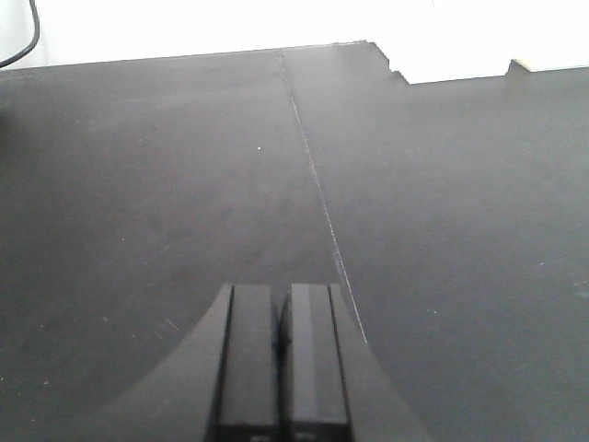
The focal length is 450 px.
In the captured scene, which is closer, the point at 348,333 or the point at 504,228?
the point at 348,333

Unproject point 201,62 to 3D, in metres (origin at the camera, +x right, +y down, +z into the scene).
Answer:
(-0.132, -0.222, 0.728)

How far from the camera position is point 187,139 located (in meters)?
0.505

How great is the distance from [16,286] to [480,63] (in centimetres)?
56.4

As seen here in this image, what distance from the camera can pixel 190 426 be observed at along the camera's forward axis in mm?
67

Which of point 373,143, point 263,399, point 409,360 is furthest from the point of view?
point 373,143

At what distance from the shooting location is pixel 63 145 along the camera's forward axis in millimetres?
509

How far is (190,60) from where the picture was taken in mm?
741

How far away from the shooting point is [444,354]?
0.839 ft

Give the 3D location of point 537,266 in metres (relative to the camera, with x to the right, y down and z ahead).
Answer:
(0.172, 0.045, 0.310)

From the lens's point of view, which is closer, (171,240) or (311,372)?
(311,372)

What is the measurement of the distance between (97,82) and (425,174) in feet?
1.642

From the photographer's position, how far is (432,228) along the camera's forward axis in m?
0.349

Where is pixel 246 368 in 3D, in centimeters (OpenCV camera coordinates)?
(-0.7, 3.2, 8.8)

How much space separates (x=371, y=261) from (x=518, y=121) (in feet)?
0.924

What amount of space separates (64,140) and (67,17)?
0.300 metres

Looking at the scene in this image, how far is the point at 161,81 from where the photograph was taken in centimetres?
66.4

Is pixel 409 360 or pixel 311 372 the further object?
pixel 409 360

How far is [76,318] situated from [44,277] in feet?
0.186

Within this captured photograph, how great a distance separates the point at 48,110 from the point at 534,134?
0.575 metres

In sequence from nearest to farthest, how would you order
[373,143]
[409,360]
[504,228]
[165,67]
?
[409,360]
[504,228]
[373,143]
[165,67]

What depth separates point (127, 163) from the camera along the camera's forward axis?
1.536ft

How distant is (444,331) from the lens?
269 millimetres
